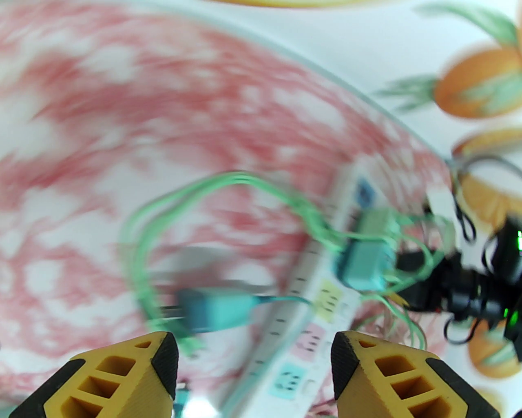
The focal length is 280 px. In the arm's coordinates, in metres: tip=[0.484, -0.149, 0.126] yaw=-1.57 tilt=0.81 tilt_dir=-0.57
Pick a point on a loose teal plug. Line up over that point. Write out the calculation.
Loose teal plug: at (216, 310)
Going straight down, the gripper lands at: (160, 297)
Error right in the picture ≈ 0.027 m
Error up in the picture ≈ -0.004 m
Picture right, in the arm's axes = (cos(yaw), sin(yaw)) = (cos(-1.57), sin(-1.57)) = (0.001, -1.000)
Picture up, in the arm's axes = (-sin(yaw), cos(yaw)) = (1.000, 0.001)
Move = error right × picture right + error up × picture up = 0.027 × (0.001, -1.000) + (-0.004) × (1.000, 0.001) = (-0.004, -0.027) m
Target = tip + move = (0.484, -0.149) + (-0.004, -0.027) = (0.480, -0.176) m
Length of the move = √((-0.004)² + (-0.027)²) = 0.027 m
Lined up before moving (within 0.02 m)? 0.027 ≥ 0.02, so no
